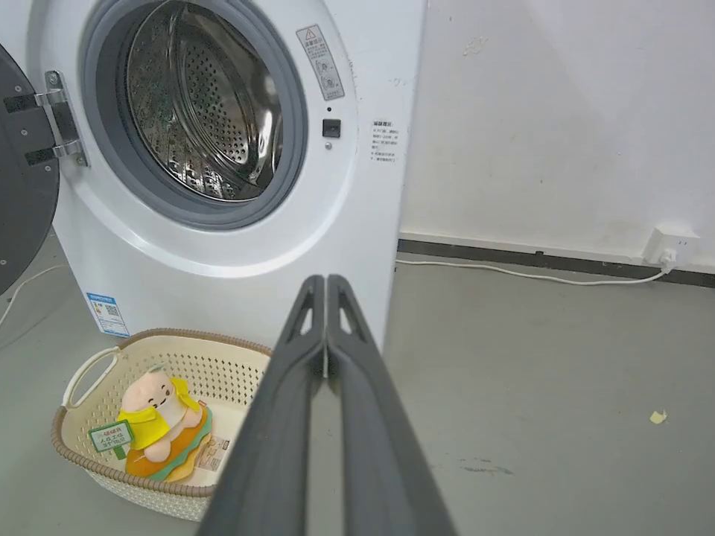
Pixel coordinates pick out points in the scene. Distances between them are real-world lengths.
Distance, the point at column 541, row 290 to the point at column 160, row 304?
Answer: 922 mm.
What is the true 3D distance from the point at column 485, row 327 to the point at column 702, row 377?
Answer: 419 mm.
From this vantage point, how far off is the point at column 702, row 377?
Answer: 784 mm.
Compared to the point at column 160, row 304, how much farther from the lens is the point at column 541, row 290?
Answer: 354 mm.
